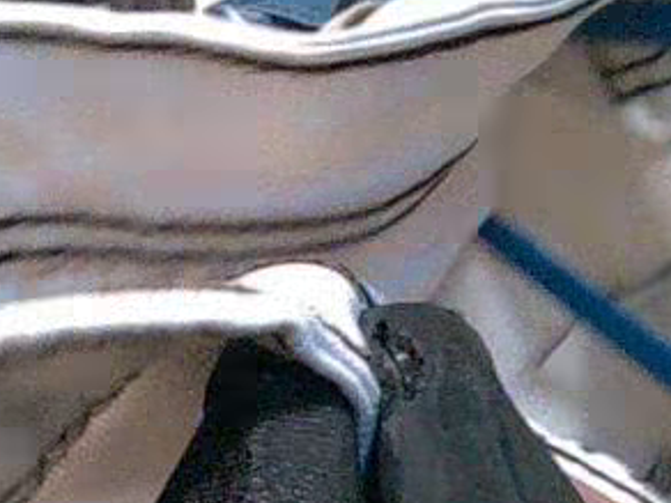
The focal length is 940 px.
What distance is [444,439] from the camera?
6.7 centimetres

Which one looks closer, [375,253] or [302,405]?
[302,405]

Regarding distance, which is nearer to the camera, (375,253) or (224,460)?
(224,460)

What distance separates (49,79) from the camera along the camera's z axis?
8.6 cm

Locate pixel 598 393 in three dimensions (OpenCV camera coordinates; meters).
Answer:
(0.045, 0.025, 0.161)

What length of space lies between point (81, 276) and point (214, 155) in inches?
0.78

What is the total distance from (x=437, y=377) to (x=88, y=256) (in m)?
0.045

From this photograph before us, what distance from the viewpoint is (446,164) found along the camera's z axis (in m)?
0.129

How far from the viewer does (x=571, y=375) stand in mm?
161

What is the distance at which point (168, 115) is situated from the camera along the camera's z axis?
0.094 metres

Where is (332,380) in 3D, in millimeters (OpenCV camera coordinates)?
(0, 10, 71)

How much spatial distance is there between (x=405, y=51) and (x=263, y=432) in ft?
0.176

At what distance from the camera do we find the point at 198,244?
0.106 m

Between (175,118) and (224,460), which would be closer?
(224,460)

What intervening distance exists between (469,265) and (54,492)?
8.9 centimetres

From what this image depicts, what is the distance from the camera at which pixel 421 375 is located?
0.238ft

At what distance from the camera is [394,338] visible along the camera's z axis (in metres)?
0.076

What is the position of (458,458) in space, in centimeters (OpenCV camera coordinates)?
(0.8, 1.5, 6.5)

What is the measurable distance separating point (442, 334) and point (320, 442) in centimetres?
1.7

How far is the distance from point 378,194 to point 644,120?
5.9 centimetres

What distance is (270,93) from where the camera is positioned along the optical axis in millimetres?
97
